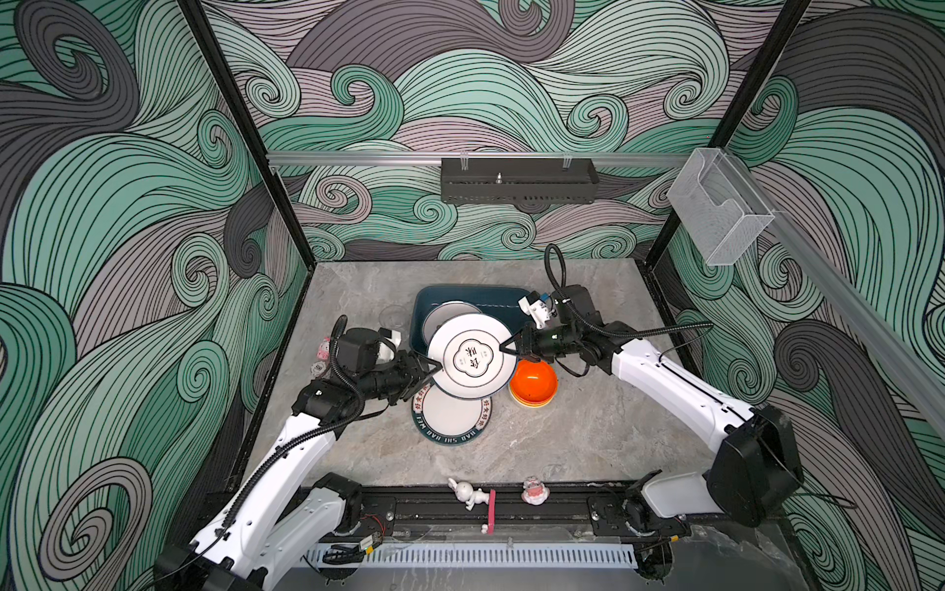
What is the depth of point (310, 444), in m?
0.48
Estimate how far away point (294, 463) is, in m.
0.46
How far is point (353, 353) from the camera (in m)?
0.57
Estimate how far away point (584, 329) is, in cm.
63.9
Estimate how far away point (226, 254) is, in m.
0.85
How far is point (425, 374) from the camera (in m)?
0.67
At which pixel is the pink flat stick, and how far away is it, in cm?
(492, 493), 74.2 cm
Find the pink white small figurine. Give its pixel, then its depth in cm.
(535, 492), 74.7 cm
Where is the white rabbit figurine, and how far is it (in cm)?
(464, 491), 75.2 cm
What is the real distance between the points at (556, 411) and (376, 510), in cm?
47.1
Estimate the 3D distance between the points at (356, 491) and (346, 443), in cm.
19.9
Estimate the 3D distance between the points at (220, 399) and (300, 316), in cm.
32.7
